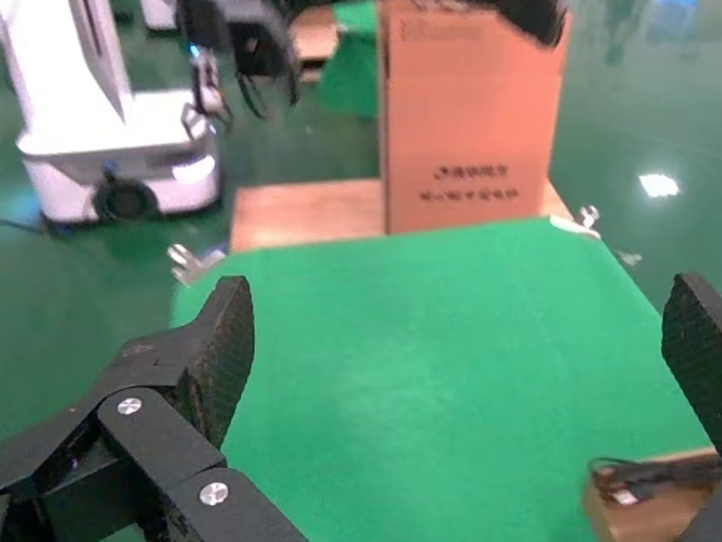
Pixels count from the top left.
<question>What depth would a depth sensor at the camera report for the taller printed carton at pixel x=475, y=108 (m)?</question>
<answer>1.36 meters</answer>
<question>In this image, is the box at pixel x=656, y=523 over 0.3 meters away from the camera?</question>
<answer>Yes</answer>
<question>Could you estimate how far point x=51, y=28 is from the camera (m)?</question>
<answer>1.84 meters</answer>
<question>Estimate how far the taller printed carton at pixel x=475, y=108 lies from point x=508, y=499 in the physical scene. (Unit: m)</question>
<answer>0.96 meters</answer>
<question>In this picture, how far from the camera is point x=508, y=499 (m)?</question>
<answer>0.59 meters</answer>
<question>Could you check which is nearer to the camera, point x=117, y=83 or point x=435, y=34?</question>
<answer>Point x=435, y=34</answer>
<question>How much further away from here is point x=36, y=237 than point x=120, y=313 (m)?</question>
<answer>0.30 meters</answer>
